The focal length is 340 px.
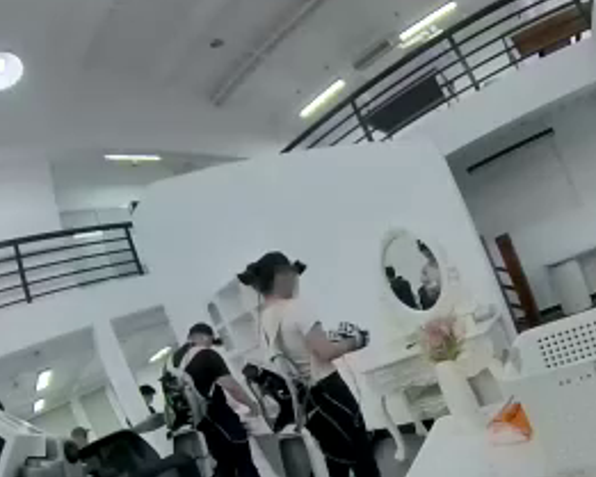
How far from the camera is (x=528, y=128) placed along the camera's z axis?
3.865 m

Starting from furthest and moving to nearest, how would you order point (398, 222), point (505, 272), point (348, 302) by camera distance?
point (505, 272) → point (348, 302) → point (398, 222)

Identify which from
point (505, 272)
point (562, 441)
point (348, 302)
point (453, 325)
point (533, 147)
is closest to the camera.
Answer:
point (562, 441)

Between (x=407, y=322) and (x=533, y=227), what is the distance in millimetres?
2716

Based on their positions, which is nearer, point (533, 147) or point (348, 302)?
point (348, 302)

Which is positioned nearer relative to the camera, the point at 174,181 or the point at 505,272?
the point at 505,272

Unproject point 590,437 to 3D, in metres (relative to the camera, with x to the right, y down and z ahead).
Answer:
(0.435, 0.289, 0.338)

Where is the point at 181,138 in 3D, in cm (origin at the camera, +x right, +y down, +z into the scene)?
(-204.9, -176.8, 640.9)

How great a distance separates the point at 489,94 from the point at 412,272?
230.1 cm

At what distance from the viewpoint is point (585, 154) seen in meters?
3.435

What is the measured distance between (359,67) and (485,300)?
603.8 cm

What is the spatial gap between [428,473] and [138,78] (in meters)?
6.919

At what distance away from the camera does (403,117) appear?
4240mm

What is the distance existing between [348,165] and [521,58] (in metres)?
2.563

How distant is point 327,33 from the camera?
6205 mm

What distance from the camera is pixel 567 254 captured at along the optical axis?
11.565 ft

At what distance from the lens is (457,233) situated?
2217 millimetres

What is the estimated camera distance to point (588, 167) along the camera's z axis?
3412 mm

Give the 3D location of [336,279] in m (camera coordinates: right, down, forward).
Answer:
(0.303, 0.324, 2.806)

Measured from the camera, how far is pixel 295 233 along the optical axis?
3.055 m

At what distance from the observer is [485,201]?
4.206m

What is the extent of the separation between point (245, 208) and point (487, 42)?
10.486 feet
